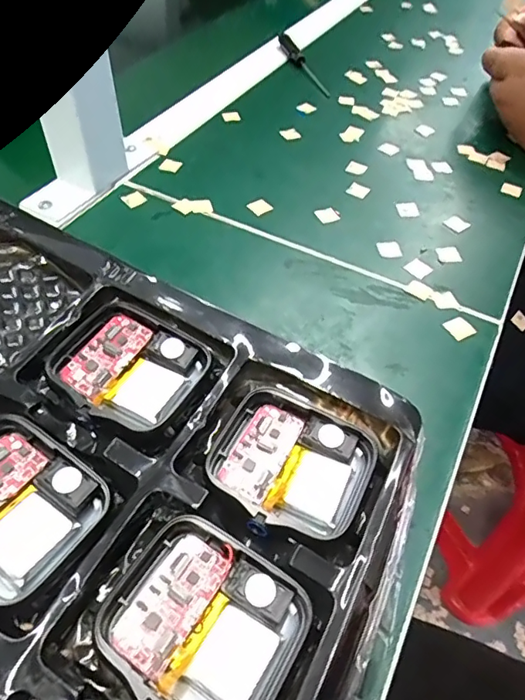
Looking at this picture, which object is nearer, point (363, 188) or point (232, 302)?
point (232, 302)

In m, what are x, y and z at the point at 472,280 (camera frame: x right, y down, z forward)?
(0.142, -0.047, 0.348)

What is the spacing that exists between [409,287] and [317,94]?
0.286 meters

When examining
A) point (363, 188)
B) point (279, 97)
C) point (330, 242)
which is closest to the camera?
point (330, 242)

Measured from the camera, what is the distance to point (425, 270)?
14.06 inches

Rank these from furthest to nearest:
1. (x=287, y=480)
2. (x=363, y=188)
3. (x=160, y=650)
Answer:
1. (x=363, y=188)
2. (x=287, y=480)
3. (x=160, y=650)

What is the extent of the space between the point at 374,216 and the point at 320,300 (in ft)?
0.341

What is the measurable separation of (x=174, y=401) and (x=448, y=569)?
2.919ft

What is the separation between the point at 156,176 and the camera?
0.413m

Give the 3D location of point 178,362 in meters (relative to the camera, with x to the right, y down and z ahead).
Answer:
(-0.026, 0.004, 0.160)

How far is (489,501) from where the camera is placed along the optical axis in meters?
1.031

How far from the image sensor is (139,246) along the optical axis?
35.8 centimetres

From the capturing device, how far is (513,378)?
1.609 feet

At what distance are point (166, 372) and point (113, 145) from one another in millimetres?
290

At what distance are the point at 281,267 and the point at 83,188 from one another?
0.543 ft

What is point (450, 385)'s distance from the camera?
0.294 m

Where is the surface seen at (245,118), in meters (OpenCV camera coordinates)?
(-0.016, -0.217, 0.481)

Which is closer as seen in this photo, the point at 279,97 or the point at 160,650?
the point at 160,650

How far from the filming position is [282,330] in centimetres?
31.4

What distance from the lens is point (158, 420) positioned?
0.491ft

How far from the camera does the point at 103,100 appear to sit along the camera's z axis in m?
0.365

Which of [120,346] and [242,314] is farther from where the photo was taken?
[242,314]

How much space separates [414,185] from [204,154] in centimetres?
17.9
